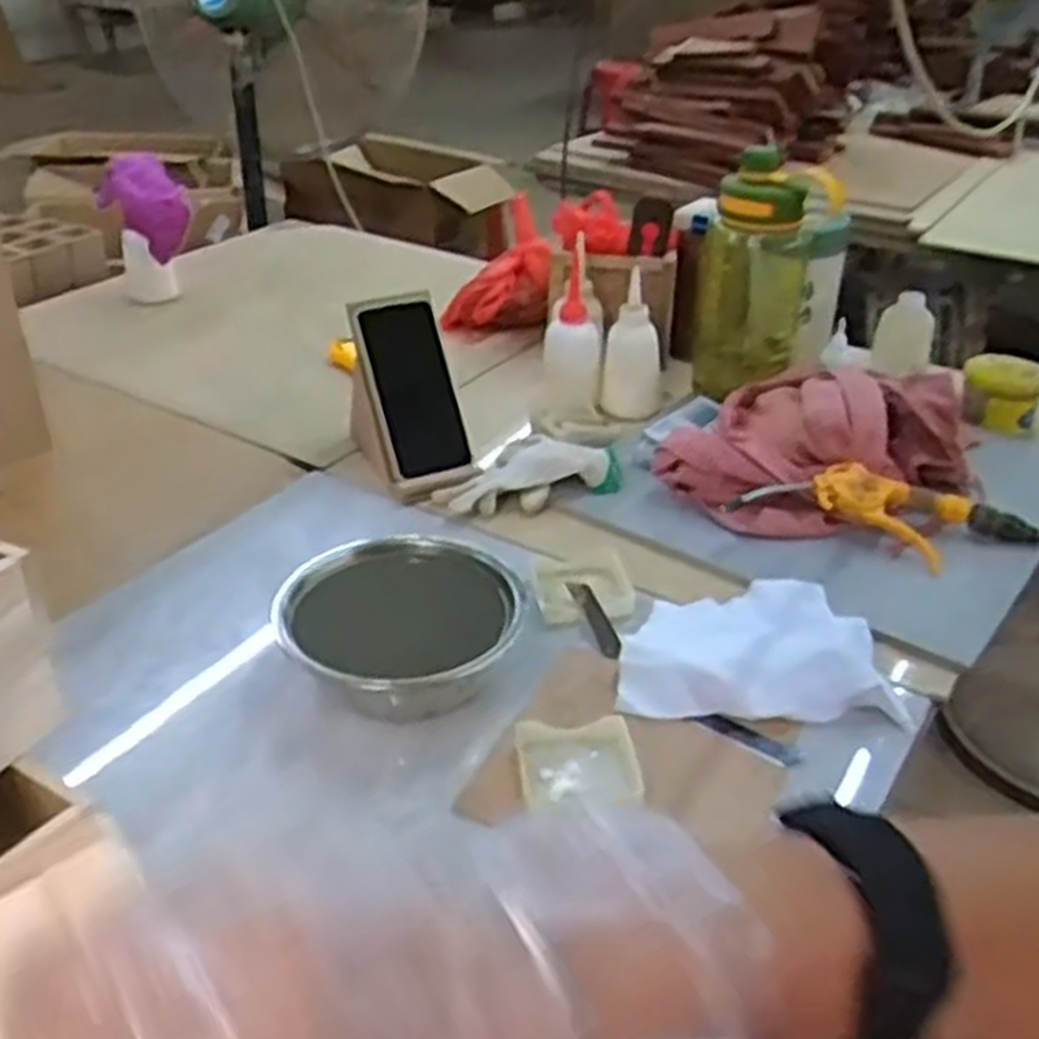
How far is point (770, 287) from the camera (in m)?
1.05
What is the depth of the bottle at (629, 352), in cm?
112.2
